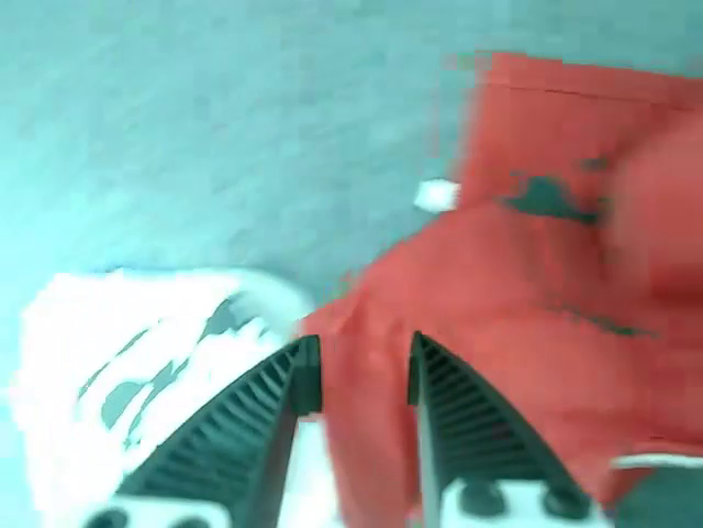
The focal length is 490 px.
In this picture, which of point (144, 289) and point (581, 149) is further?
point (144, 289)

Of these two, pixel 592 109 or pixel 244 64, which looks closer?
pixel 592 109

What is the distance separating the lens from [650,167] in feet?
0.748

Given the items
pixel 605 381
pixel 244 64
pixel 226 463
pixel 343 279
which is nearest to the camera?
pixel 226 463

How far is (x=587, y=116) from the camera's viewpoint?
243 millimetres

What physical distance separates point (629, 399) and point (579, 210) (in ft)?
0.288

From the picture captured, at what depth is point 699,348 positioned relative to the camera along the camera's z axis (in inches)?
8.46

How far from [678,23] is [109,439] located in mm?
356

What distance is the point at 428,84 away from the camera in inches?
11.15

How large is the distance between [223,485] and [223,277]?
224mm

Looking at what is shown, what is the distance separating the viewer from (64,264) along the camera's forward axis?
34.6 cm

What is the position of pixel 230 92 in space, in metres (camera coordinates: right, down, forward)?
(-0.078, -0.112, 0.323)

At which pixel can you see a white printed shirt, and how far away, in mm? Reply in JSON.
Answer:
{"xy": [131, 362], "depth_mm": 276}

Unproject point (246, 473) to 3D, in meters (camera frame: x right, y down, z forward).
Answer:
(-0.017, 0.035, 0.083)

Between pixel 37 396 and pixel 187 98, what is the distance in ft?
0.669

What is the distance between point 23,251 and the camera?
14.09 inches

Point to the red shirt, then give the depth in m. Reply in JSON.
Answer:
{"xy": [548, 308], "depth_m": 0.229}

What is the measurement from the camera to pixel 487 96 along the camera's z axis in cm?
27.2

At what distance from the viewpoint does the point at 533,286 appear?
23.3 cm
